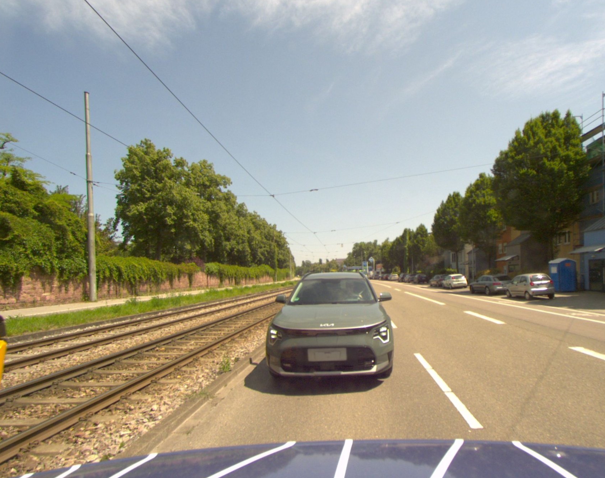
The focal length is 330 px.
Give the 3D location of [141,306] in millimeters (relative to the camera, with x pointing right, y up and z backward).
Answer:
(-7157, -3194, -15888)

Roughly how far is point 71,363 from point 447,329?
895cm

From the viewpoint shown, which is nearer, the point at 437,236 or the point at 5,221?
the point at 5,221

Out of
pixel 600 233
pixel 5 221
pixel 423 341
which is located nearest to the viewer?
pixel 423 341

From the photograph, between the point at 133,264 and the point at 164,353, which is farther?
the point at 133,264

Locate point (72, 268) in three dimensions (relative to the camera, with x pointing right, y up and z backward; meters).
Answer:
(-11.76, -1.70, -18.98)

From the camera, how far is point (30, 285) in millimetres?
17084

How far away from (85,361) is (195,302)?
38.6 feet

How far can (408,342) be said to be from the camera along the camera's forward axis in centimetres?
717

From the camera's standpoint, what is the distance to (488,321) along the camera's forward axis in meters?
9.42

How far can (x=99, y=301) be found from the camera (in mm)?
20877

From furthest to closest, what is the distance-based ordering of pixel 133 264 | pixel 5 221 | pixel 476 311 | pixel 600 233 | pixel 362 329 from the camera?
1. pixel 133 264
2. pixel 600 233
3. pixel 5 221
4. pixel 476 311
5. pixel 362 329

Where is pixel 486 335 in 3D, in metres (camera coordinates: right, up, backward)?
(4.64, -2.40, -7.37)

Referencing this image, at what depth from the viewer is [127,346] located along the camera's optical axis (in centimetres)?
905

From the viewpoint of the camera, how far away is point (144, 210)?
3494 cm

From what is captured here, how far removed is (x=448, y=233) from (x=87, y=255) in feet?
129

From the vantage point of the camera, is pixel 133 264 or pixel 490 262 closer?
pixel 133 264

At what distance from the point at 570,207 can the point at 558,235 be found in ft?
8.40

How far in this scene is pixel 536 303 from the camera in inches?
620

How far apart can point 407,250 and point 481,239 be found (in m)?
39.6

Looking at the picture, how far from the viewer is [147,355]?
7.60 meters

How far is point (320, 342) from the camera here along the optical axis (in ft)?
13.0

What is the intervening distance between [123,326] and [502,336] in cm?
1174
